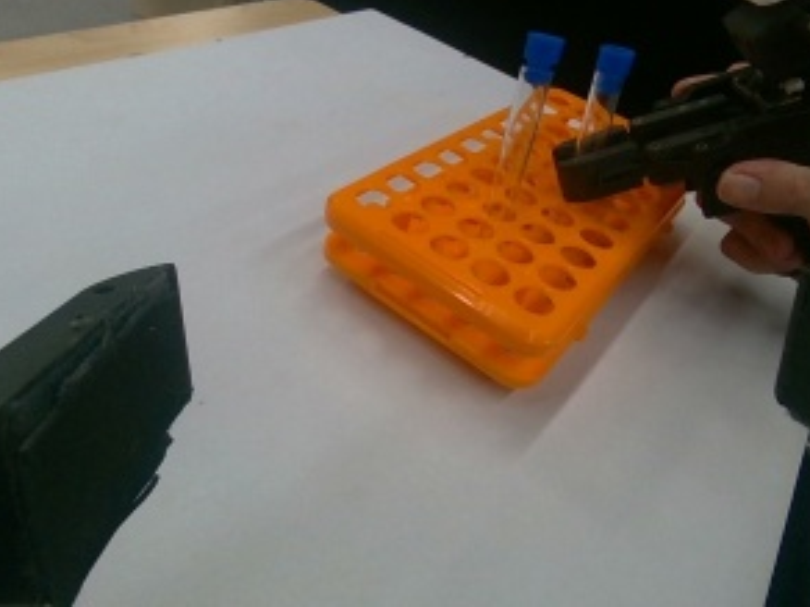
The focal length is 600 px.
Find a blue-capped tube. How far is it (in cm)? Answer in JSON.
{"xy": [542, 45], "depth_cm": 26.1}
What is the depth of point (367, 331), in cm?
28.9
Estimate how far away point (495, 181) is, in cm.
29.7
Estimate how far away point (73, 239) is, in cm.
29.4
